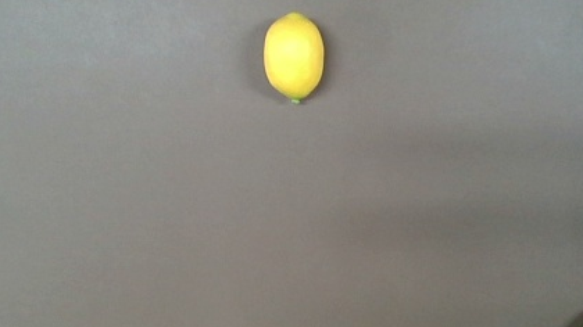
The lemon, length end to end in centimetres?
9.1
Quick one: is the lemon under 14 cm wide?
yep
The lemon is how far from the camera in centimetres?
53.2
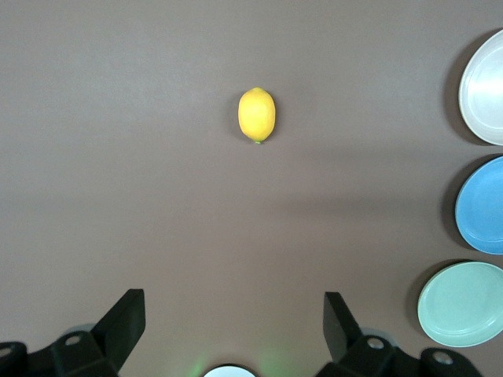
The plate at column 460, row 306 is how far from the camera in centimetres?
63.5
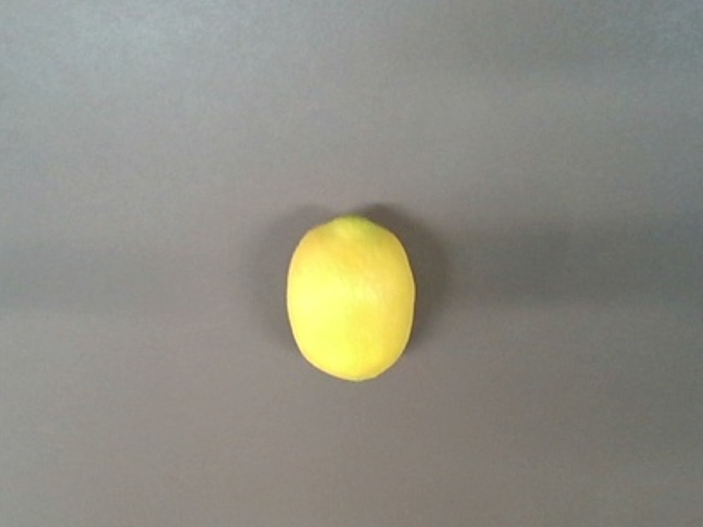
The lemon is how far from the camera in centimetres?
29.6
